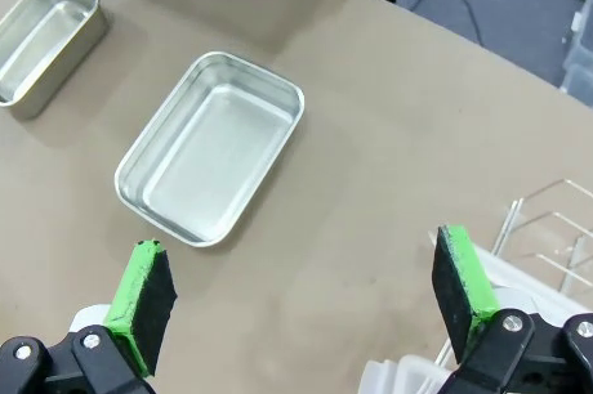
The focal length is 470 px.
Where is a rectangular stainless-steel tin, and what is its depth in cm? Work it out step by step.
Pixel: (200, 159)
Opposite edges: (157, 225), (258, 67)
Size in the image = √((258 − 157)² + (225 − 67)²) = 188 px
Real size ≈ 19.3 cm
Distance from the camera = focal length × real size ÷ size in the image = 470 × 19.3 ÷ 188 = 48.2 cm
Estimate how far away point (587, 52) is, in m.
1.558
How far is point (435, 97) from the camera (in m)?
0.510
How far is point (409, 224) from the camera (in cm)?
45.5
